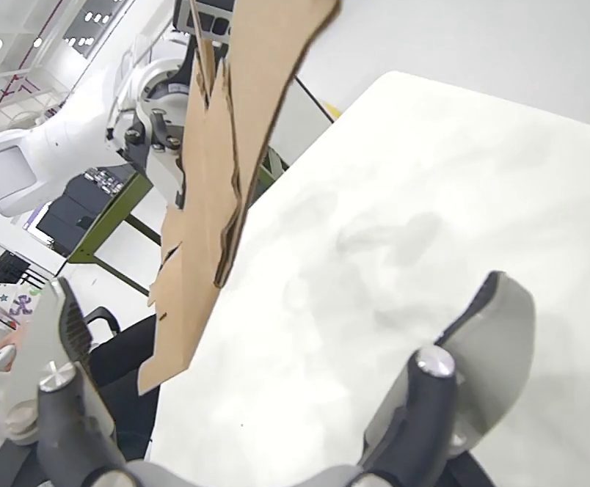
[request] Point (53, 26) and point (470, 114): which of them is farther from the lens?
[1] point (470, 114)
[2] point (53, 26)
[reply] 2
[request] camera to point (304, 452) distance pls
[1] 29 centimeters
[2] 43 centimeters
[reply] 1
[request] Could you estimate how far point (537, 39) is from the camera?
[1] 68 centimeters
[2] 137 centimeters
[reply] 2
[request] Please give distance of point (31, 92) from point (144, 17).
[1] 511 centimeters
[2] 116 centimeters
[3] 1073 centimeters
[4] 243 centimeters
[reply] 4
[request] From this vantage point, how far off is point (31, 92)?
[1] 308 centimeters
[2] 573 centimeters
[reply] 2
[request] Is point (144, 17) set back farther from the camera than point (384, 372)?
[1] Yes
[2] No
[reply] 1
